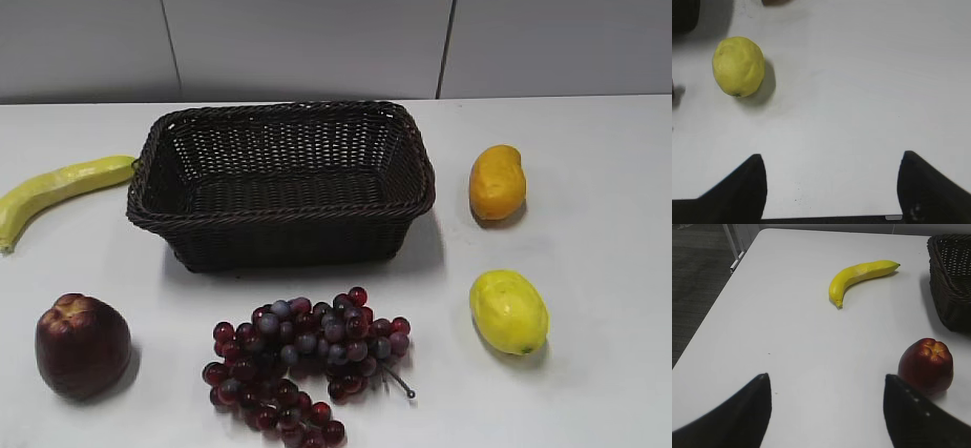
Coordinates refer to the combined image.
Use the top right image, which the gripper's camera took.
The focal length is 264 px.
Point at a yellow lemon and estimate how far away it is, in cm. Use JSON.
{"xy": [739, 65], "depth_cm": 32.6}
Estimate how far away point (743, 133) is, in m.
0.358
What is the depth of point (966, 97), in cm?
33.9
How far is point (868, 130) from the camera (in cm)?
33.6
